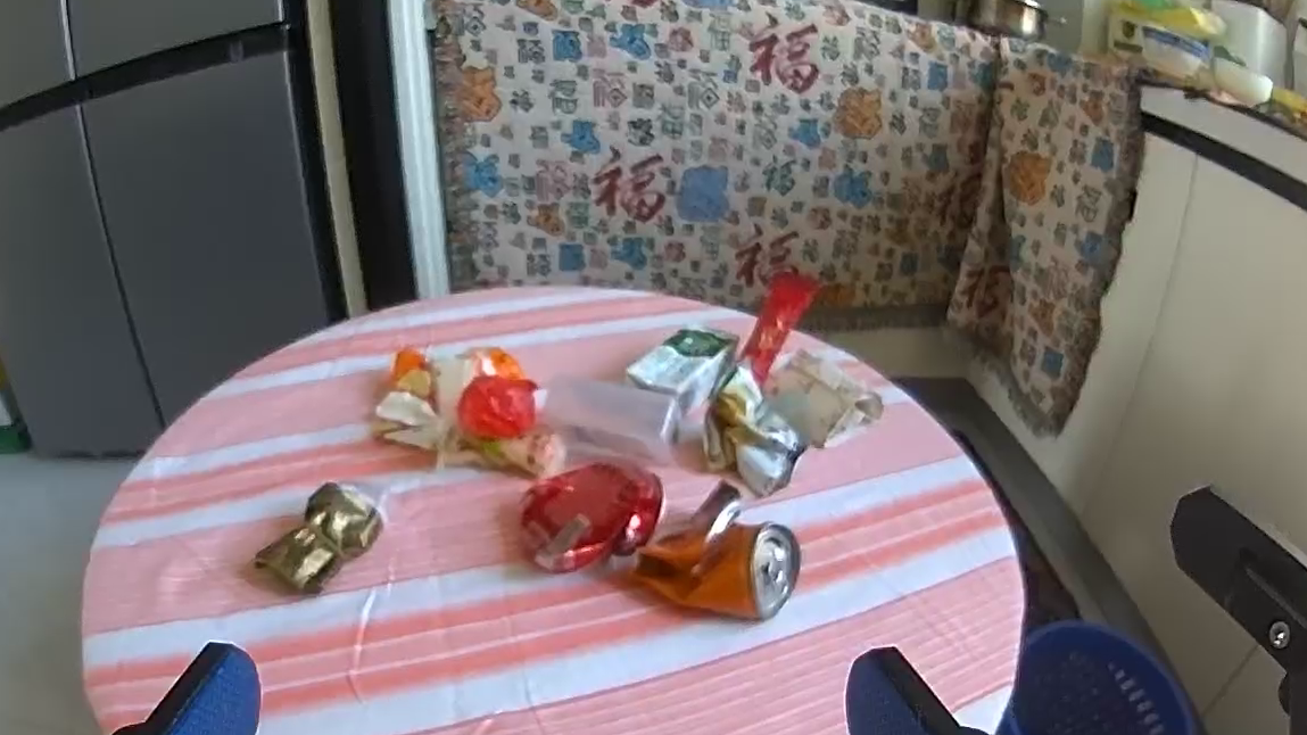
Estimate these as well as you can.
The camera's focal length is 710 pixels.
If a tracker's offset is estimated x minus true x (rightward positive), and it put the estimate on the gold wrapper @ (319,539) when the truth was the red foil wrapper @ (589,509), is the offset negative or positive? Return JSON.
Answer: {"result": "negative"}
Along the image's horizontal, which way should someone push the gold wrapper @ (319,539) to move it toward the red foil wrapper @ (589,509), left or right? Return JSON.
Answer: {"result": "right"}
